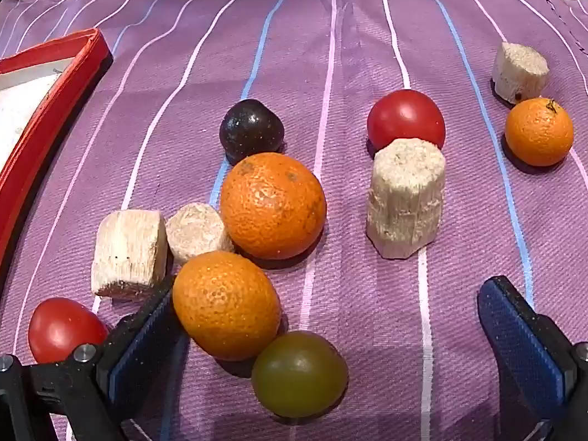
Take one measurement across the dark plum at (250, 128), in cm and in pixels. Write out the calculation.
Actual size ≈ 2.7 cm
Edges: (219, 138), (280, 119)
Size in pixels = √((280 − 219)² + (138 − 119)²) = 64 px
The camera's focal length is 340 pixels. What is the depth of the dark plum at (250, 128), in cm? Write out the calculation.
Depth = focal length × actual size ÷ size in pixels = 340 × 2.7 ÷ 64 = 14.3 cm
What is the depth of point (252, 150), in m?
0.136
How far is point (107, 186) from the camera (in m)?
0.135
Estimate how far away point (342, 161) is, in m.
0.143
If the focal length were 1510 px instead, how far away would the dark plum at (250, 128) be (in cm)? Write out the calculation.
Depth = focal length × actual size ÷ size in pixels = 1510 × 2.7 ÷ 64 = 63.7 cm
